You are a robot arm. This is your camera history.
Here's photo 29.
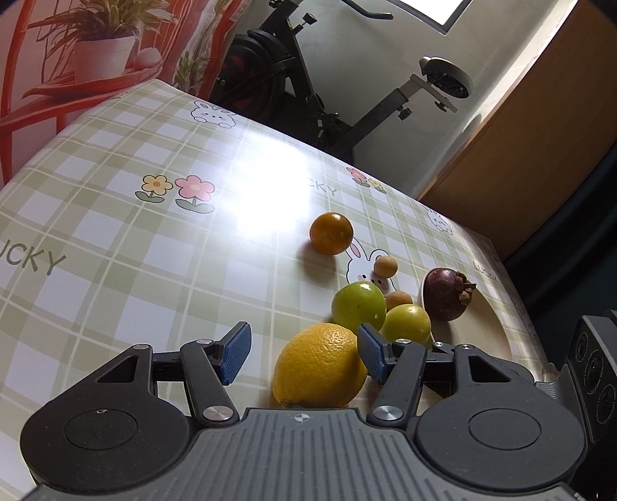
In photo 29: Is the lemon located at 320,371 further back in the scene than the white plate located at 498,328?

nope

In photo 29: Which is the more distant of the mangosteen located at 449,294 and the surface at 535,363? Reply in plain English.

The surface at 535,363 lies farther out.

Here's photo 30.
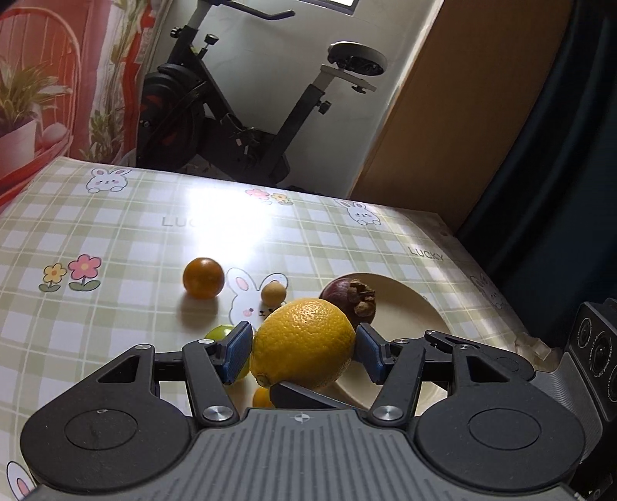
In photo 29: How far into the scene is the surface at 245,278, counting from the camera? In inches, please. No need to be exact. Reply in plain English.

9 inches or so.

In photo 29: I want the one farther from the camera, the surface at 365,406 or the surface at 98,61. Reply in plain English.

The surface at 98,61, by depth.

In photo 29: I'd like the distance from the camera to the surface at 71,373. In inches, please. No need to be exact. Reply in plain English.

It's 5 inches away.

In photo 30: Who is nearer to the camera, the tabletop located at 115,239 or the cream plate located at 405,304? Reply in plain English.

The tabletop sits closer.

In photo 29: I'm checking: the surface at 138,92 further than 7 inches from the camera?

yep

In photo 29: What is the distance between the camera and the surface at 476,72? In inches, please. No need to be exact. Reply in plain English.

Approximately 35 inches.

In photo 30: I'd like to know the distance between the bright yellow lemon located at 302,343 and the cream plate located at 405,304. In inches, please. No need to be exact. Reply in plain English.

Roughly 11 inches.

